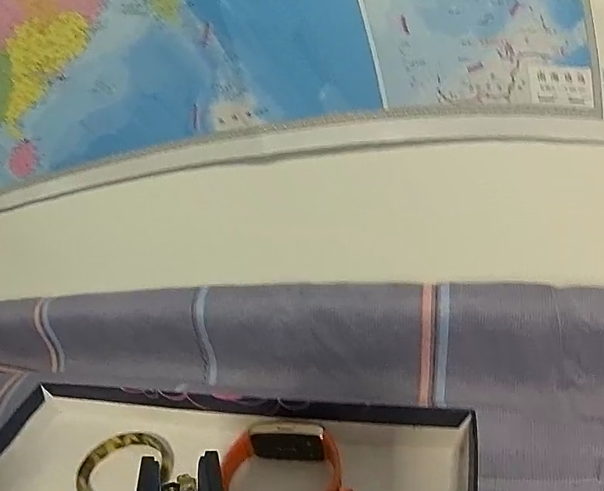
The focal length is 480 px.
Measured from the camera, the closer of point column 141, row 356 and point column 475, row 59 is point column 475, row 59.
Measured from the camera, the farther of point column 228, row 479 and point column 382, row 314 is point column 382, row 314.
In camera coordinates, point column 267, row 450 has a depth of 24.6 cm.
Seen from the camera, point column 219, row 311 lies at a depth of 34.2 cm.
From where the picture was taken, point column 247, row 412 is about 26.2 cm away.
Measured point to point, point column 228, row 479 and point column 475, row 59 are 27.0 cm apart.
